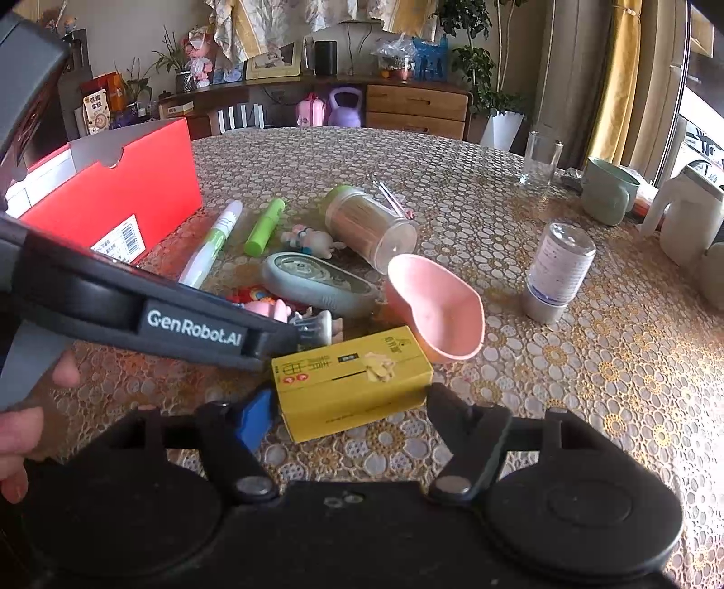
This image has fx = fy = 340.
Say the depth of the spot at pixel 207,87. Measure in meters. 1.530 m
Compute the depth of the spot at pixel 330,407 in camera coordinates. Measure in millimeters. 124 mm
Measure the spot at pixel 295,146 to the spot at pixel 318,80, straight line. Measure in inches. 51.2 in
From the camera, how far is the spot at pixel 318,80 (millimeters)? 1436 mm
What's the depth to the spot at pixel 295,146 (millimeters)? 503 mm
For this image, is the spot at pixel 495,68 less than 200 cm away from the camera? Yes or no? yes
